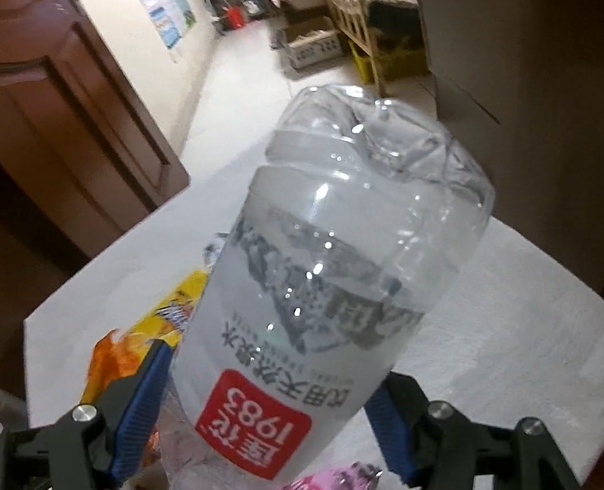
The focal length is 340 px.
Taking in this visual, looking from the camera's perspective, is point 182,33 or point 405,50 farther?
point 182,33

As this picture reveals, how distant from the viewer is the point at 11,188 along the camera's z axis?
0.392 meters

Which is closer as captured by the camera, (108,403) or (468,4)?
(108,403)

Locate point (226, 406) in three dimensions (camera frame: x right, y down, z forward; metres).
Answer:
(-0.019, 0.042, 0.080)

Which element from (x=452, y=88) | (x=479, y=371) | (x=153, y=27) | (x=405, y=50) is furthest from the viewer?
(x=153, y=27)

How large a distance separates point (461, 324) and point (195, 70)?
235.9cm

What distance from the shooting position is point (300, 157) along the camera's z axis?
0.081 m

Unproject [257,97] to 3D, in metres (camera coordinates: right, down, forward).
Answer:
(-0.216, -0.781, 1.658)

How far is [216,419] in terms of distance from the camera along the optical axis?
82 mm

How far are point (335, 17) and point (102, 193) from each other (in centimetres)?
157.6

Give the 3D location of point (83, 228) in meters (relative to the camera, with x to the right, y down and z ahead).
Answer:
(-0.416, -0.035, 0.551)

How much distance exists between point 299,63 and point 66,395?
6.081ft

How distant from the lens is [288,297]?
0.074m

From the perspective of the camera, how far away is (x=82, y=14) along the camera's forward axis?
712 millimetres

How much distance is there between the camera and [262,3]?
9.796 ft

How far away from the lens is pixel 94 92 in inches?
28.86

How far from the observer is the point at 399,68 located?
4.270ft

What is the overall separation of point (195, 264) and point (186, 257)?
0.76 inches

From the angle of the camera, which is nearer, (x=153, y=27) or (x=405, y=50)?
(x=405, y=50)

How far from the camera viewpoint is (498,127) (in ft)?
2.056

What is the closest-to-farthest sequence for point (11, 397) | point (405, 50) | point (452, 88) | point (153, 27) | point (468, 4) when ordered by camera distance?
point (11, 397) → point (468, 4) → point (452, 88) → point (405, 50) → point (153, 27)

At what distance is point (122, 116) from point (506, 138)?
1.023 m

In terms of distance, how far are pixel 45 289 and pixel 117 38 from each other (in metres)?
1.204
